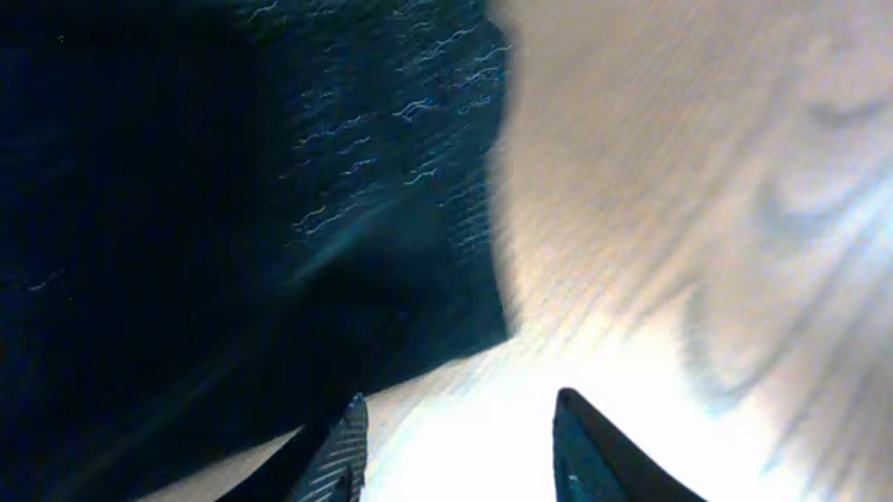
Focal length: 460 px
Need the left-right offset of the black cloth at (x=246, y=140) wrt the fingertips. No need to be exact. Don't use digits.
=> ninety-seven millimetres to the left
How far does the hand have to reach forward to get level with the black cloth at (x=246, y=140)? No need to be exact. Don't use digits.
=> one hundred forty-six millimetres
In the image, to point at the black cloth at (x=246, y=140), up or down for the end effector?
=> up
